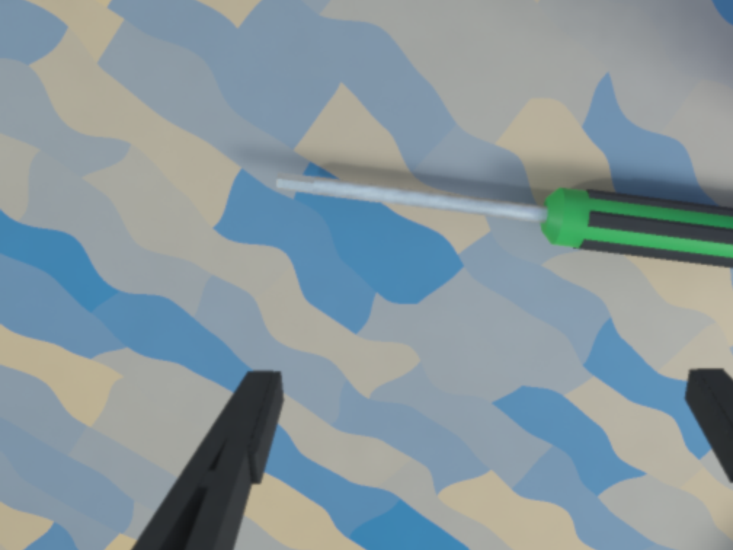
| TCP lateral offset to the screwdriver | 42 mm right |
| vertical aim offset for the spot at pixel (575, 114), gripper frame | 20 mm up |
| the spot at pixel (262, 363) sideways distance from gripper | 60 mm left |
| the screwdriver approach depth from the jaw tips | 90 mm |
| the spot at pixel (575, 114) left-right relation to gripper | Right |
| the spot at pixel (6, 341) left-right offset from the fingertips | 139 mm left |
